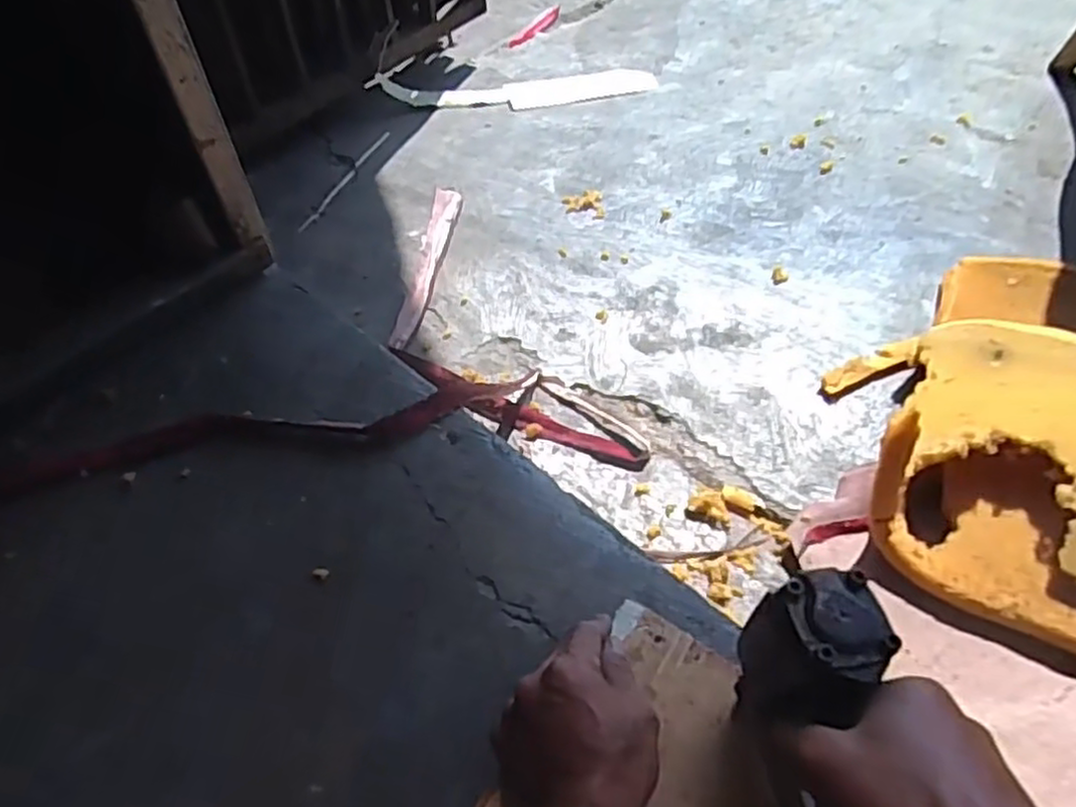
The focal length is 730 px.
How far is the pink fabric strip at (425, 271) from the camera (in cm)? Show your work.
Endpoints: (452, 188), (400, 349)
True span ≈ 23.8 cm
Span in pixels = √((452 − 400)² + (349 − 188)²) = 169 px
Depth = focal length × true span / span in pixels = 730 × 23.8 / 169 = 102.8 cm
